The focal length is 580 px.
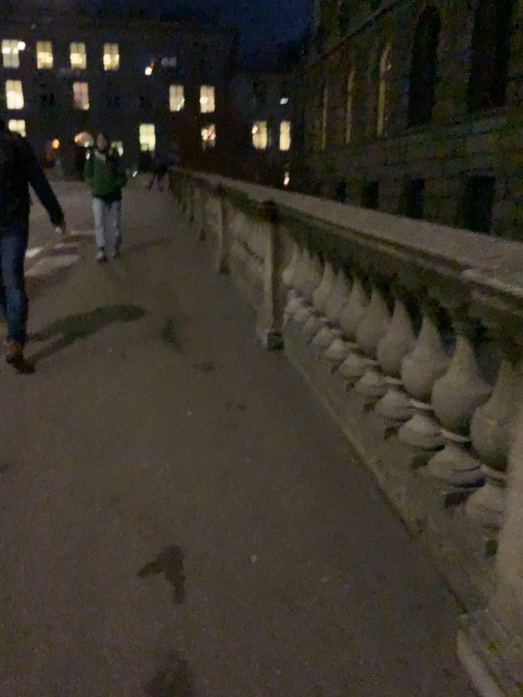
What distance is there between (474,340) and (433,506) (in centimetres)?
61

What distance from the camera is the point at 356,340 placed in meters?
2.83

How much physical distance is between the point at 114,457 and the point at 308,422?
0.99 metres

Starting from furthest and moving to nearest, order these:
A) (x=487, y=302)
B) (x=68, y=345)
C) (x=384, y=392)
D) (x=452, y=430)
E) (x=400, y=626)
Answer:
1. (x=68, y=345)
2. (x=384, y=392)
3. (x=452, y=430)
4. (x=400, y=626)
5. (x=487, y=302)

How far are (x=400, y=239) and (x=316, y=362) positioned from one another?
1.51m

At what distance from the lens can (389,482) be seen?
90.6 inches

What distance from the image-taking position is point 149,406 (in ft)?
11.0

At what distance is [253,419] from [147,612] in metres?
1.41

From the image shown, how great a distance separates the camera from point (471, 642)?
60.6 inches

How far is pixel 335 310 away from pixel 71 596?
6.16 ft

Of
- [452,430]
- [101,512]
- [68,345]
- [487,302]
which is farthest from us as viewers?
[68,345]

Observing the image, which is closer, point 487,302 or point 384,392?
point 487,302

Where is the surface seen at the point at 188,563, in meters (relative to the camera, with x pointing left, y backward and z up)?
(0.25, -2.02, -0.77)

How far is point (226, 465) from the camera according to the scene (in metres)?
2.67

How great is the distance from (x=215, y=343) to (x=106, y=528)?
90.9 inches

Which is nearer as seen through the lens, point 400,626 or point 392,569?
point 400,626

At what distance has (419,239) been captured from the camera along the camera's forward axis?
184 cm

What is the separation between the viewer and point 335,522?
7.23ft

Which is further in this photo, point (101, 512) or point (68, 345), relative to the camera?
point (68, 345)

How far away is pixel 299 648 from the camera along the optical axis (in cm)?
165

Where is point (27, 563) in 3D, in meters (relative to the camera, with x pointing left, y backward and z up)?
(0.82, -2.06, -0.79)

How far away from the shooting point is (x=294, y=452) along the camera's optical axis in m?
2.75

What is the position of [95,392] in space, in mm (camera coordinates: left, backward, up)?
(1010, -3572, -314)
